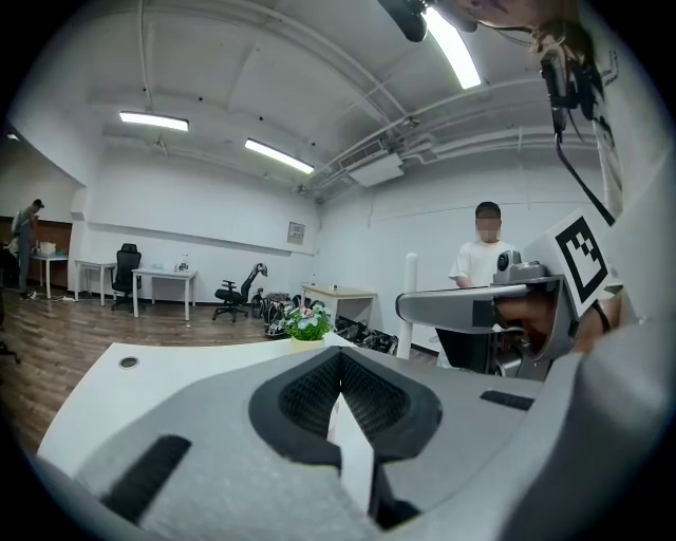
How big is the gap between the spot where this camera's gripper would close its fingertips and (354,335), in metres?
2.760

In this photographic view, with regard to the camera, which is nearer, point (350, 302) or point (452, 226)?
point (452, 226)

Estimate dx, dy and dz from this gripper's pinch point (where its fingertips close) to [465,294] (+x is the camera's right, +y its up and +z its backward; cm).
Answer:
(7.8, 3.6, 1.9)

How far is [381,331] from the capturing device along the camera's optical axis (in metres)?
2.818

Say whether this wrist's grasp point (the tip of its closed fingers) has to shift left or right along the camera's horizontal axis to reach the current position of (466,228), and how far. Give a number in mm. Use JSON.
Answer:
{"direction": "right", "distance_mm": 1861}

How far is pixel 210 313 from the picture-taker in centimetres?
260.4

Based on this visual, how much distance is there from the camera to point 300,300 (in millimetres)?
3442

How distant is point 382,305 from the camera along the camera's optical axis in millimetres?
2870

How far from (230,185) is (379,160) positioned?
3213 mm

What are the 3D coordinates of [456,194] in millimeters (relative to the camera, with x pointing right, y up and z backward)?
(1855, 1172, -2027)

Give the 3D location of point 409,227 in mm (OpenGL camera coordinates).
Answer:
(1246, 737, -2620)

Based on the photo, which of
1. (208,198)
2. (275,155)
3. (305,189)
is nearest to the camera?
(275,155)

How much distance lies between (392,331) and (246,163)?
4600mm

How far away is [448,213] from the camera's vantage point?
2129mm

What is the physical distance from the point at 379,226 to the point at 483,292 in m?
3.203

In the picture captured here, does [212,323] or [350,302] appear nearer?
[212,323]

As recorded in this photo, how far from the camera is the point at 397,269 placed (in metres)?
2.723

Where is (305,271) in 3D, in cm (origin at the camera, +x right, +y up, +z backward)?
(-94.2, -4.3, -453.5)

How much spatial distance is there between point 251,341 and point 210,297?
193.9 cm

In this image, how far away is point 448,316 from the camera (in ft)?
0.320

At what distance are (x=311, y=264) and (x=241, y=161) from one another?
3.201 metres

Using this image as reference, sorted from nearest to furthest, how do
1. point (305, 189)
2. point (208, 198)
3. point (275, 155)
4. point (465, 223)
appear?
point (465, 223) < point (275, 155) < point (208, 198) < point (305, 189)

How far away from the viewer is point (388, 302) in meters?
2.791

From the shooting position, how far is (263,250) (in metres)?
3.719

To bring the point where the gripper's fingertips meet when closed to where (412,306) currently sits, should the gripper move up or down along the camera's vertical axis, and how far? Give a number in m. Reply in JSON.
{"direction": "up", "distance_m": 0.022}

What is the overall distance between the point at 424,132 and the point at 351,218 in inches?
90.47

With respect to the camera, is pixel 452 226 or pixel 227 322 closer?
pixel 452 226
